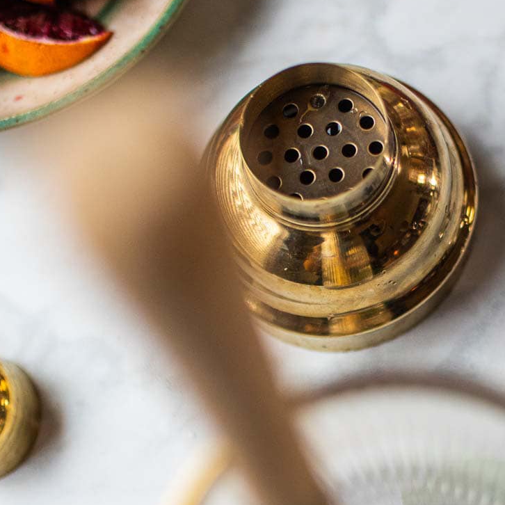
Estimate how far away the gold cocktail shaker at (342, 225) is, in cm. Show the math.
Opposite edges: (338, 63), (338, 351)
True size ≈ 12.7 cm
Size in the image = 351 - 63 = 288 px
Focal length ≈ 1020 px
Depth = focal length · true size / size in the image = 1020 · 12.7 / 288 = 45.0 cm
